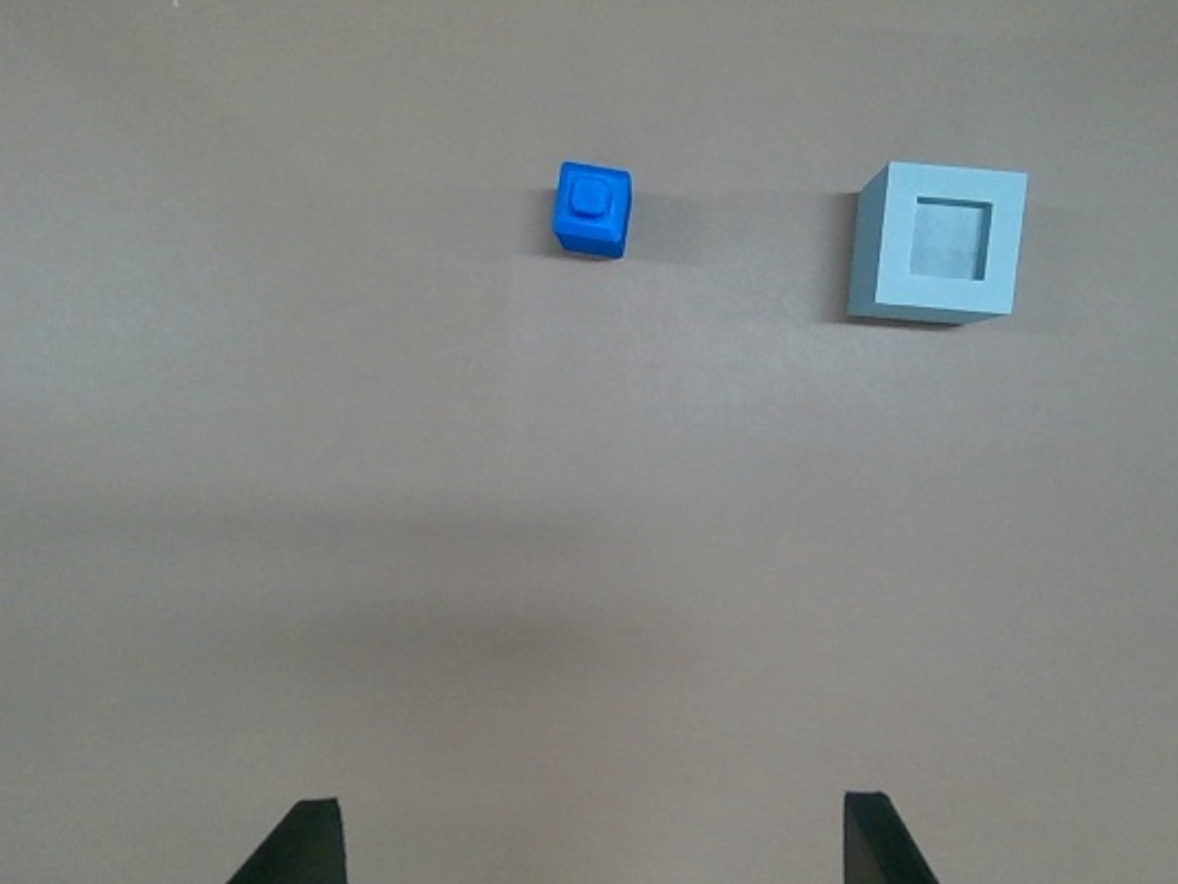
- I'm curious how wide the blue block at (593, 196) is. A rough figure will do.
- 49 millimetres
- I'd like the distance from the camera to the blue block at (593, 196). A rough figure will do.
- 543 millimetres
